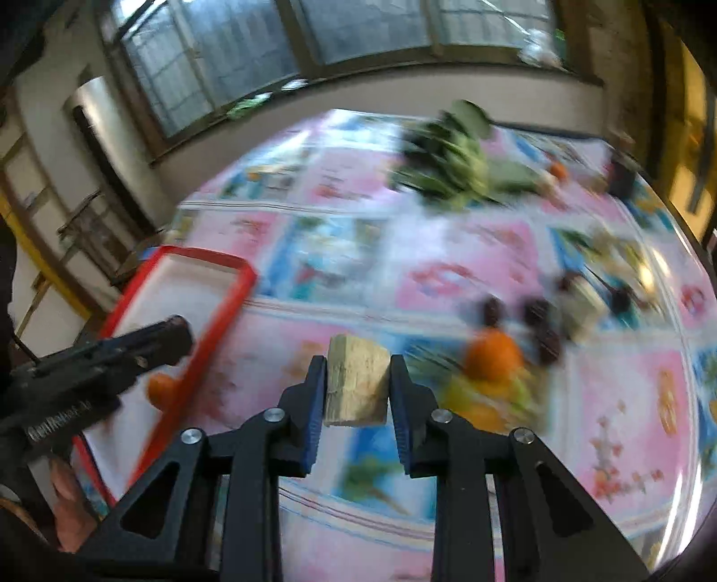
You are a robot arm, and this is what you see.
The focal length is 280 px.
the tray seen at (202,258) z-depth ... 0.280 m
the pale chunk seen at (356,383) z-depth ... 0.097 m
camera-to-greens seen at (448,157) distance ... 0.279 m
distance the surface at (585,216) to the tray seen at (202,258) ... 0.428 m
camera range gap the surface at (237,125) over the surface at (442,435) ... 1.040 m
